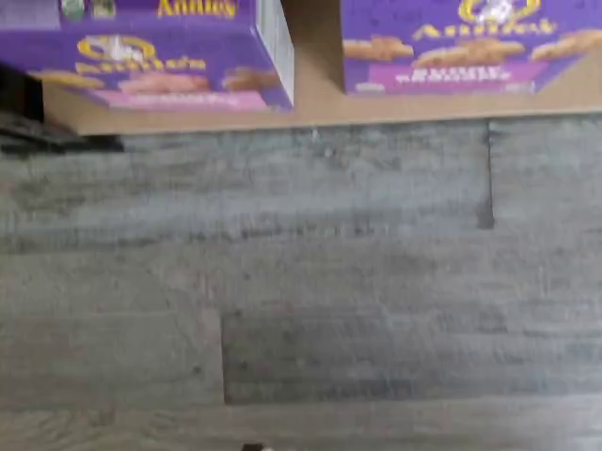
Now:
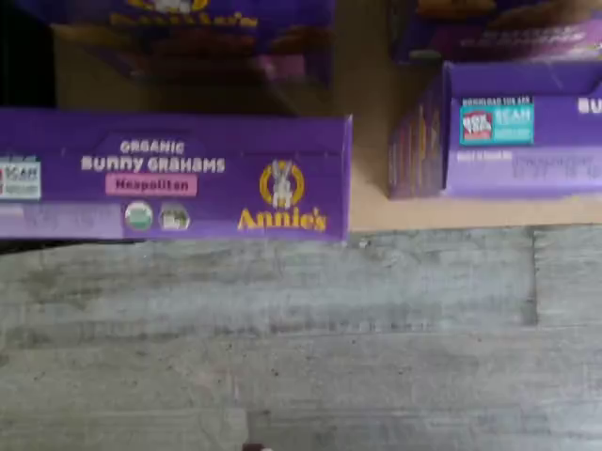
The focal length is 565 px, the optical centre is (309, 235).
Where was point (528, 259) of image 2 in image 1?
[484, 166]
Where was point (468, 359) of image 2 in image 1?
[428, 261]
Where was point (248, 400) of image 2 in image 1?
[221, 302]
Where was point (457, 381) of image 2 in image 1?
[417, 282]
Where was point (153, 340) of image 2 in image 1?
[133, 246]
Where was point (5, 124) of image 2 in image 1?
out of view
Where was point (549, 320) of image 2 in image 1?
[505, 224]
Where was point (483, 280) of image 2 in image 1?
[441, 186]
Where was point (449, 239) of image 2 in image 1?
[409, 147]
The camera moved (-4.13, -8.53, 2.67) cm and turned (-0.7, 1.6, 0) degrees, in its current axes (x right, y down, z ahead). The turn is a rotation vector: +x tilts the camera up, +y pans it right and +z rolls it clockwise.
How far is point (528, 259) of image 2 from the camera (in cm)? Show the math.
Match in image 1: (484, 166)
Lens distortion: small
Corrected for the turn = (484, 166) rotated by (0.7, -1.6, 0) degrees = (467, 160)
Shift in y = 160 - 259 = -99 px
Pixels from centre = 160 - 235 = -75 px
Depth = (focal length * move down - pixels from centre * move ahead) / shift = (565 * (-8.53) - (-75) * 2.67) / (-99) = (-4819.45 - (-200.25)) / (-99) = -4619.2 / (-99) = 46.7 cm
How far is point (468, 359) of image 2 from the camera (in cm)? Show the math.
Match in image 1: (428, 261)
Lens distortion: small
Corrected for the turn = (428, 261) rotated by (0.7, -1.6, 0) degrees = (412, 254)
Shift in y = 254 - 359 = -105 px
Pixels from centre = 254 - 235 = 19 px
Depth = (focal length * move down - pixels from centre * move ahead) / shift = (565 * (-8.53) - 19 * 2.67) / (-105) = (-4819.45 - 50.73) / (-105) = -4870.18 / (-105) = 46.4 cm
